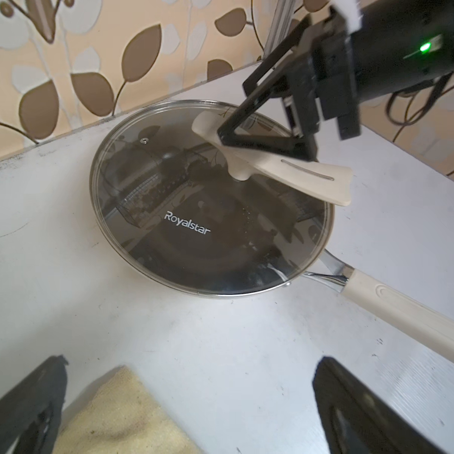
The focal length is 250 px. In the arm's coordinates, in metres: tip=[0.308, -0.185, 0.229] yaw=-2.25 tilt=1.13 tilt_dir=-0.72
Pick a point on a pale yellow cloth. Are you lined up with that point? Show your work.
Pale yellow cloth: pixel (123, 423)
Spot straight below the gripper: (172, 410)
Error right in the picture ≈ -0.049 m
Error up in the picture ≈ -0.010 m
Picture right, in the arm's axes = (cos(yaw), sin(yaw)) = (cos(-2.25), sin(-2.25)) = (-0.628, -0.778)
Picture up, in the arm's axes = (-sin(yaw), cos(yaw)) = (0.778, -0.628)
Move = error right × picture right + error up × picture up = -0.049 × (-0.628, -0.778) + (-0.010) × (0.778, -0.628) = (0.023, 0.044) m
New position = tip + move = (0.308, -0.185) + (0.023, 0.044) = (0.331, -0.141) m
Distance to move = √(0.023² + 0.044²) = 0.050 m
Lined up (within 0.02 m)? 0.050 ≥ 0.02, so no
